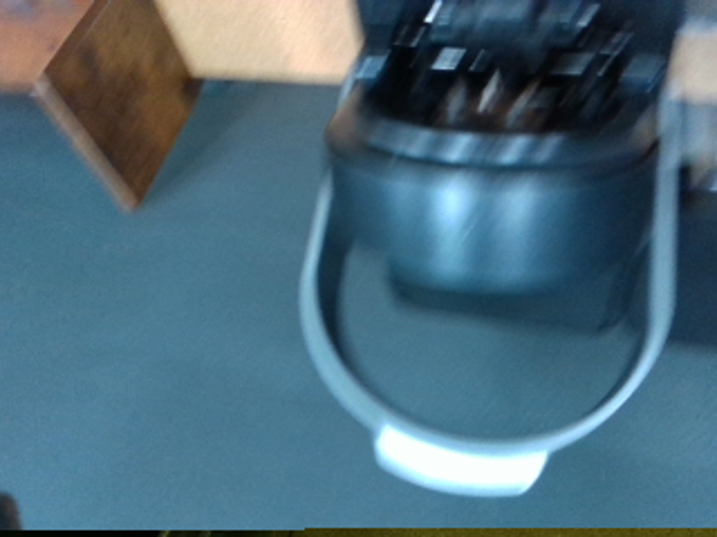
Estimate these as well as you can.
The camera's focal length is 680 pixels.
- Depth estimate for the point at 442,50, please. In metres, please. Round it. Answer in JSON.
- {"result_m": 0.26}
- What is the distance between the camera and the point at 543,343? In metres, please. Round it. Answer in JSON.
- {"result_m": 0.47}
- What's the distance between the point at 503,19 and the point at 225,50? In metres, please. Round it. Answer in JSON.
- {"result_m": 0.48}
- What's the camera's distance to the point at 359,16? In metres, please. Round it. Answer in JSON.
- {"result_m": 0.27}
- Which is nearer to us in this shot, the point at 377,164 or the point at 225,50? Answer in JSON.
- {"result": "point at 377,164"}
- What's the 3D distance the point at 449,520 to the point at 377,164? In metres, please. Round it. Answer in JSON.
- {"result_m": 0.29}
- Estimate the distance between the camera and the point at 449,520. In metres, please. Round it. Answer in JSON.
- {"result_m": 0.42}
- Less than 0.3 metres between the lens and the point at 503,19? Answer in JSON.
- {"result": true}
